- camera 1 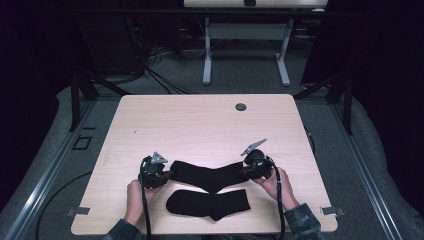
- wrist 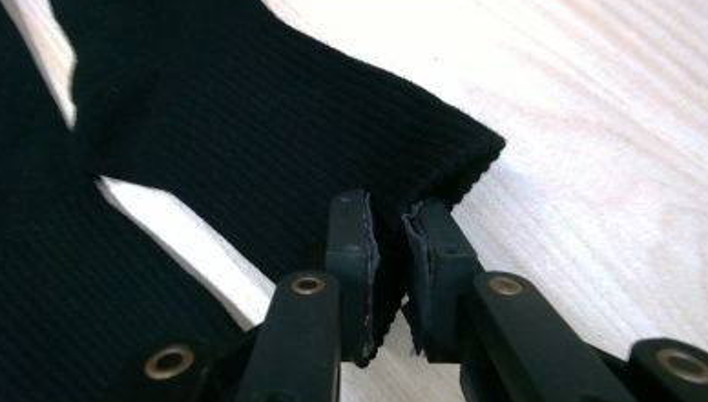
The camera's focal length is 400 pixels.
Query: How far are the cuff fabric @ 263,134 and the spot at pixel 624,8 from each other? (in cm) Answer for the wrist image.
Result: 13.7
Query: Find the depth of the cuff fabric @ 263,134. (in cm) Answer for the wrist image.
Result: 12.5
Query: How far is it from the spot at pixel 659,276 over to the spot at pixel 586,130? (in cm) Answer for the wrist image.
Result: 5.1
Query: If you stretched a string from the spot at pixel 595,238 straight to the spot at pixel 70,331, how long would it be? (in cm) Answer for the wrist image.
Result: 16.0
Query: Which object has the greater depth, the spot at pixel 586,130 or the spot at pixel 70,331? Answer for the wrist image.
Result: spot at pixel 586,130
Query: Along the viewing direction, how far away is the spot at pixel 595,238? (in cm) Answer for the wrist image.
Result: 12.8
